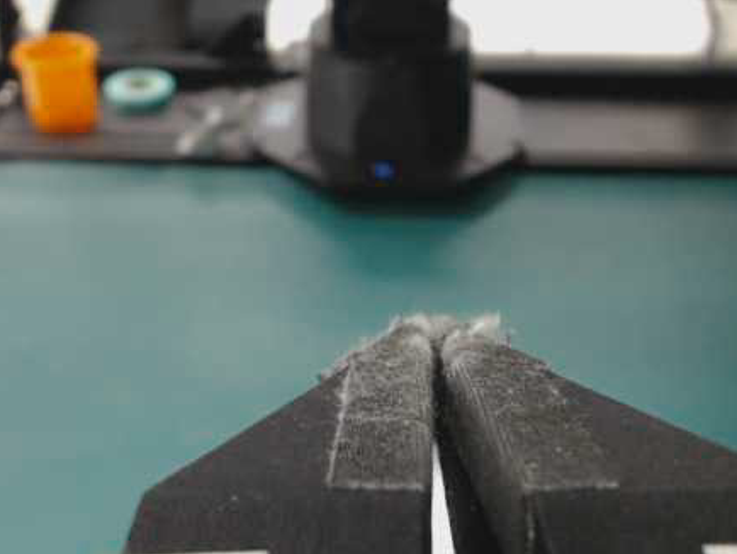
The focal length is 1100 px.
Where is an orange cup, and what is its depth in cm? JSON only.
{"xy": [60, 80], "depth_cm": 83.5}
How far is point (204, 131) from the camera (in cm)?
85.4
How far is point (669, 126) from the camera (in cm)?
89.9
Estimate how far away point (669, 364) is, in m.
0.64
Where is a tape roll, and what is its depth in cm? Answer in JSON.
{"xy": [140, 89], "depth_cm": 91.1}
